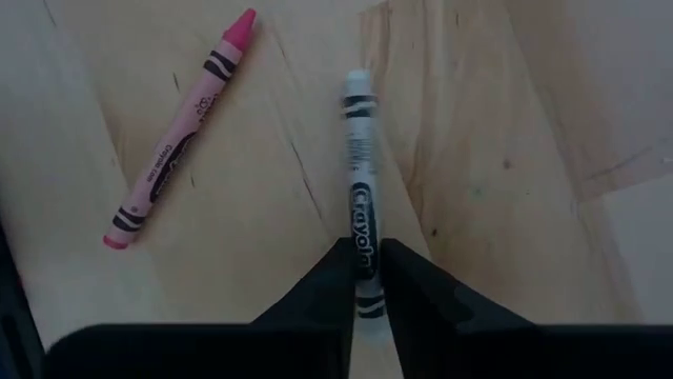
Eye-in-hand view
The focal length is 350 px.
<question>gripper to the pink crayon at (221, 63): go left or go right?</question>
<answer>Left.</answer>
